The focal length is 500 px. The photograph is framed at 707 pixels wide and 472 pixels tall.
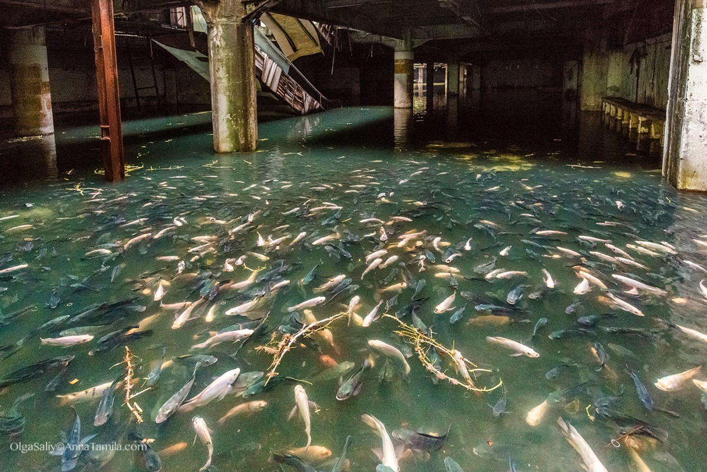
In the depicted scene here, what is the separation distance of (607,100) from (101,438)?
25.5m

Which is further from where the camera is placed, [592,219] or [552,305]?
[592,219]

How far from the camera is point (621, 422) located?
2990mm

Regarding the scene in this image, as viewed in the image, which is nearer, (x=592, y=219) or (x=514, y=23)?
(x=592, y=219)

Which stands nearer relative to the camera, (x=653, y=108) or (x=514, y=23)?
(x=653, y=108)

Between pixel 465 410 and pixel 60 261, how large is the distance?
4834 millimetres

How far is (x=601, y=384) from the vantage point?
338 cm

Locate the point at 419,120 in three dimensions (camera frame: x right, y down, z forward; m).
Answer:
(3.11, -5.48, 23.86)

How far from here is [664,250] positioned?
18.9 feet

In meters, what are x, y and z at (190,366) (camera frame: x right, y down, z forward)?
(-1.17, 0.94, 3.62)

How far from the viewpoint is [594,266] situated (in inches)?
210

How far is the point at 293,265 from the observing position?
554 centimetres

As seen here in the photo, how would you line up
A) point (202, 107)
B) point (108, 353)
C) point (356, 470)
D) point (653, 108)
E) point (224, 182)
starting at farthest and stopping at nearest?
point (202, 107), point (653, 108), point (224, 182), point (108, 353), point (356, 470)

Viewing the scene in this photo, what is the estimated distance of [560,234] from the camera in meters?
6.51

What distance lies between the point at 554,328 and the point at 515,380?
0.93m

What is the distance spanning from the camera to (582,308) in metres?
4.48

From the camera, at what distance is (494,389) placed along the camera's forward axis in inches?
132

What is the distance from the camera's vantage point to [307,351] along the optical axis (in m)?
3.88

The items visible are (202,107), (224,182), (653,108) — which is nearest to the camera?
(224,182)

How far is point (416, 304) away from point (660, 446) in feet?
7.19

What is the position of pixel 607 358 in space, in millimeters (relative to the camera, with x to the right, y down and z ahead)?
(1851, 890, 3670)

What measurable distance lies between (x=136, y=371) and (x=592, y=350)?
335 centimetres

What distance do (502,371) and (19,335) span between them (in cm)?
381
